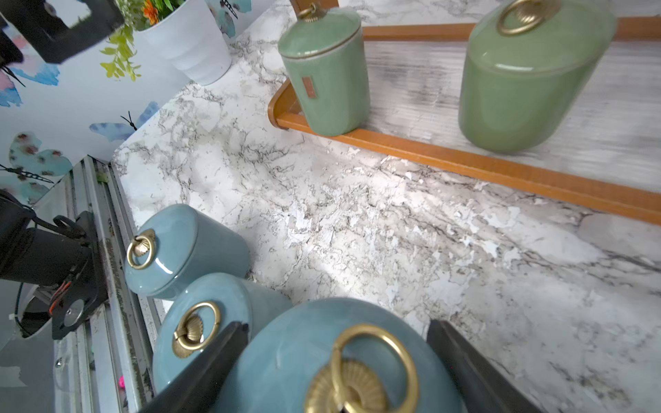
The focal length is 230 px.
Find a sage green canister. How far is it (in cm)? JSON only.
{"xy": [538, 43], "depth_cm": 13.3}
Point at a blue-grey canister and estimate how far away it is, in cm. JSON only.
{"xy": [223, 298], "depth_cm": 14.6}
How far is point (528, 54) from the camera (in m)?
0.135
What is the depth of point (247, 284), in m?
0.165
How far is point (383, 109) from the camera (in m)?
0.279
